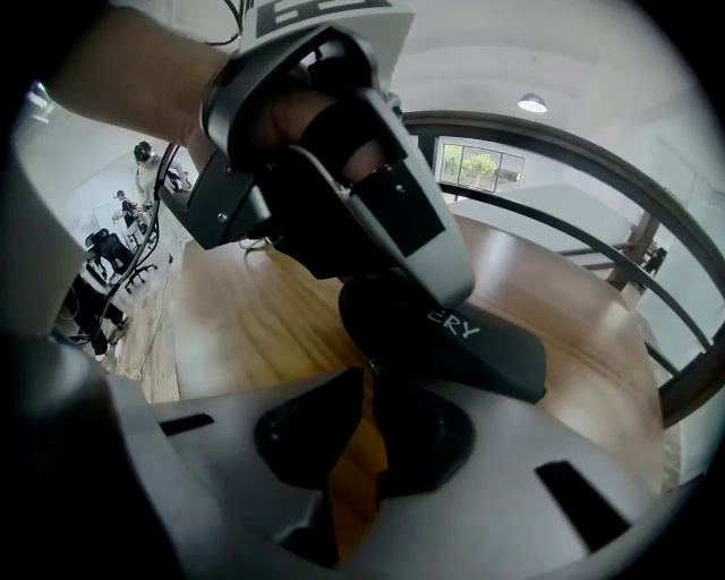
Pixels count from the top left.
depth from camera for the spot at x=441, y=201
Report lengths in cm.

6.7

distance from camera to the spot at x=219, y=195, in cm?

7.4

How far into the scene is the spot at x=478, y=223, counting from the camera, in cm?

35.5

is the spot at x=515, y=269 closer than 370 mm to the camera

Yes

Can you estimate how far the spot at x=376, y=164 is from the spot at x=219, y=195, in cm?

8.9

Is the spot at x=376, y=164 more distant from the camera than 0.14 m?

No

